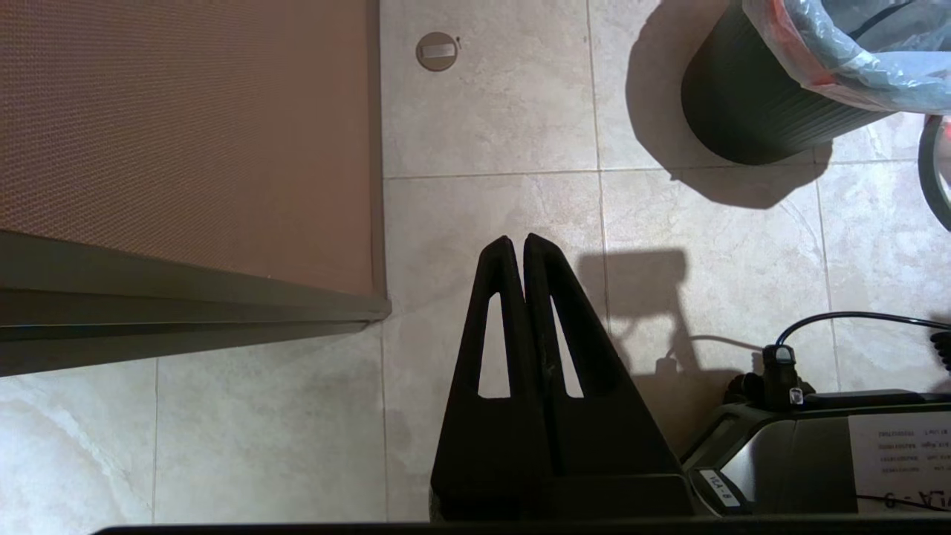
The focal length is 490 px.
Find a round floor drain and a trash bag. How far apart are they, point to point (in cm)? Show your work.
Round floor drain: at (437, 49), depth ≈ 70.2 cm
Trash bag: at (893, 69), depth ≈ 39.6 cm
Offset in the image plane ≈ 42.8 cm
Depth offset = 70.2 − 39.6 = 30.6 cm
Straight-line distance = √(offset in the image plane² + depth offset²) = √(42.8² + 30.6²) = 52.6 cm
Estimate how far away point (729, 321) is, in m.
0.662
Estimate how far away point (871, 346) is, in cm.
65.5
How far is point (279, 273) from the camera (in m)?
0.317
